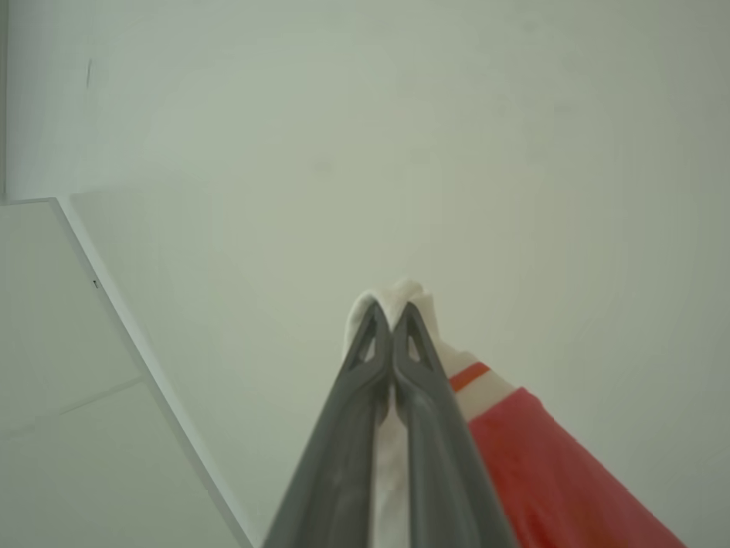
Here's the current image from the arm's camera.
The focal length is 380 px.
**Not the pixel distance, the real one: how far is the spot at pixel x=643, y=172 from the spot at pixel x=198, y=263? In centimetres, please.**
85.2 cm

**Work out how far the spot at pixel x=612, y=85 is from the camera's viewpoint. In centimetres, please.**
40.7 cm

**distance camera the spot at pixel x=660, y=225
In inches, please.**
15.5 in

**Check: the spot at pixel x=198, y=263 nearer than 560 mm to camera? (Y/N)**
N

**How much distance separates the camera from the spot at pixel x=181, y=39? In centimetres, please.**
82.2 cm

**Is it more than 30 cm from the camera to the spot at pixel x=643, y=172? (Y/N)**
Y

